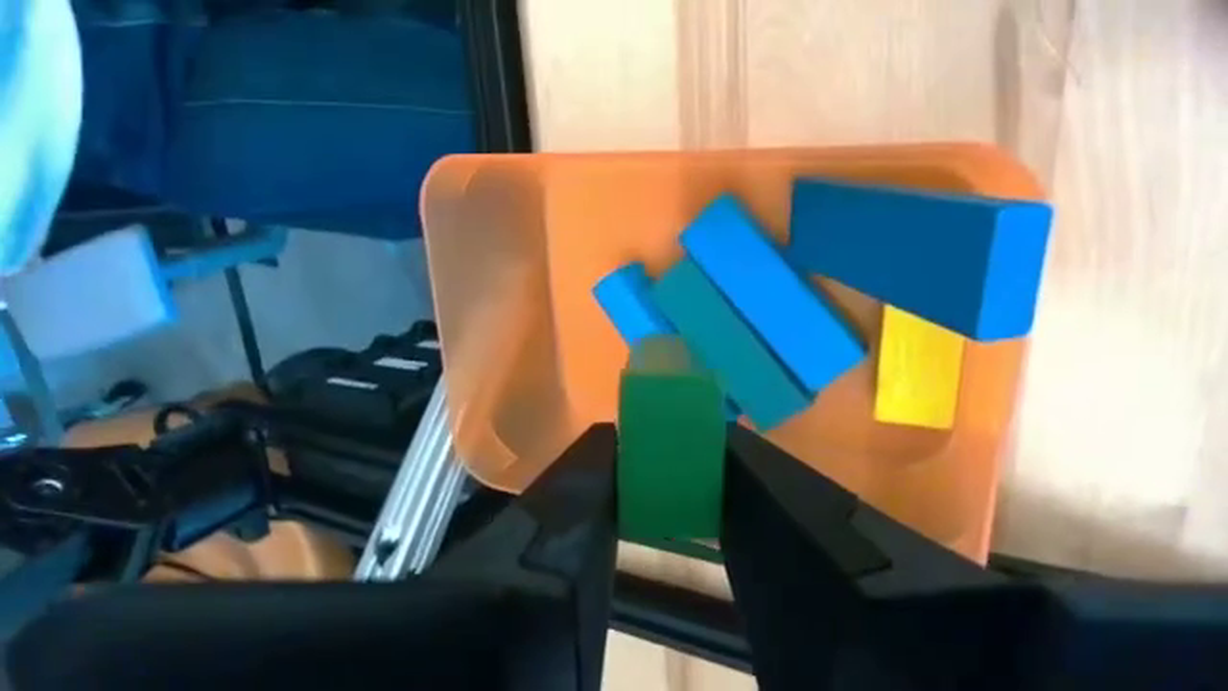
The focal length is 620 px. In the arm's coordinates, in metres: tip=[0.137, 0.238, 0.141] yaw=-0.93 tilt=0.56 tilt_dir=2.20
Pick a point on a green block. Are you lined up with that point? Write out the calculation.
Green block: at (670, 457)
Spot straight below the gripper: (847, 285)
Error right in the picture ≈ 0.008 m, after correcting for the viewing angle (in raw pixels, the point is left of the landing spot)
Error up in the picture ≈ 0.009 m, after correcting for the viewing angle (in raw pixels, the point is below the landing spot)
Picture right, in the arm's axes = (cos(yaw), sin(yaw)) = (cos(-0.93), sin(-0.93)) = (0.598, -0.802)
Picture up, in the arm's axes = (-sin(yaw), cos(yaw)) = (0.802, 0.598)
Move = error right · picture right + error up · picture up = 0.008 · (0.598, -0.802) + 0.009 · (0.802, 0.598) = (0.012, -0.001) m
Goal = tip + move = (0.137, 0.238) + (0.012, -0.001) = (0.149, 0.237) m
Distance to move = √(0.012² + (-0.001)²) = 0.012 m
Lined up (within 0.02 m)? 0.012 < 0.02, so yes
